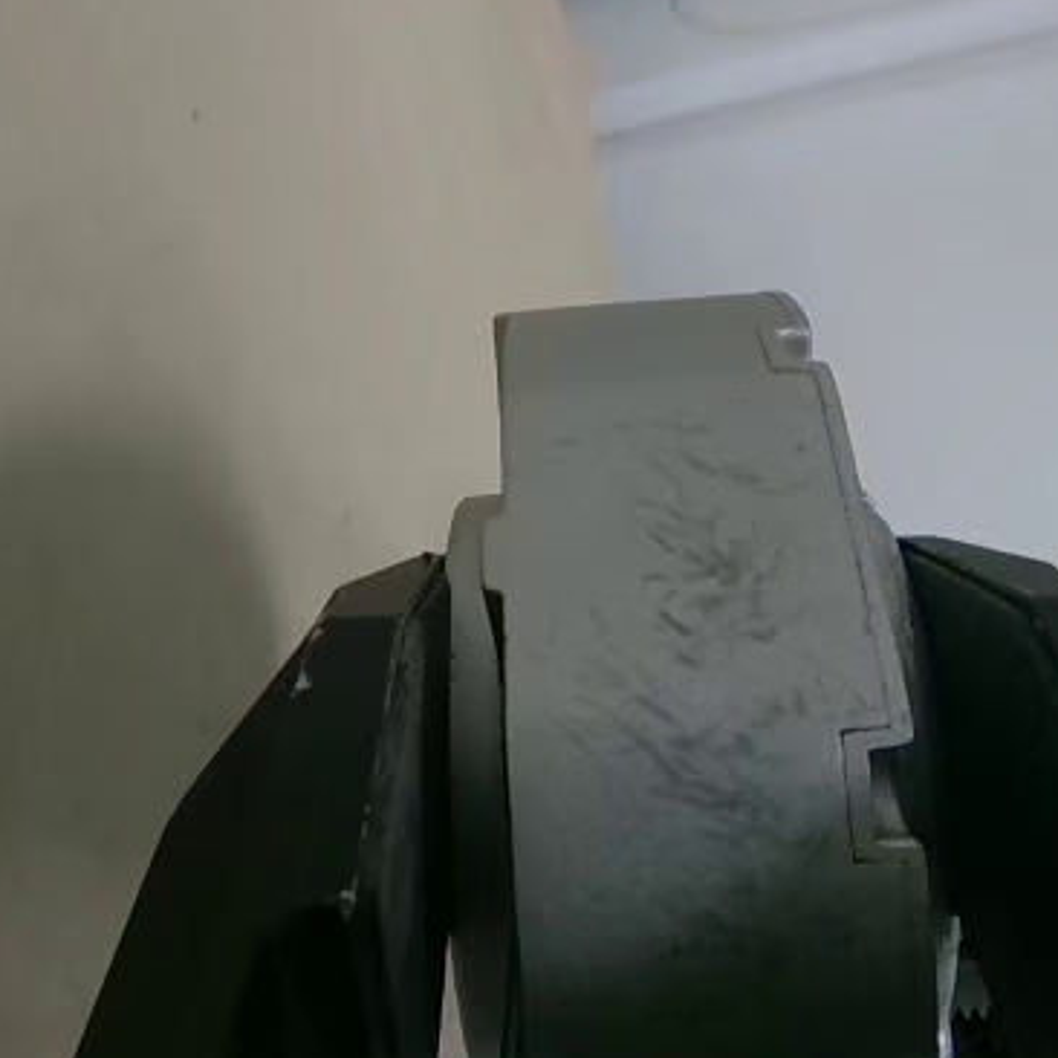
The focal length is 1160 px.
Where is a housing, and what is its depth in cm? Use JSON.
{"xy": [689, 715], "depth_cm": 7.8}
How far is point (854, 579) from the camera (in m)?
0.081
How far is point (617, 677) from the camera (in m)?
0.079
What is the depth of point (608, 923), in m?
0.073
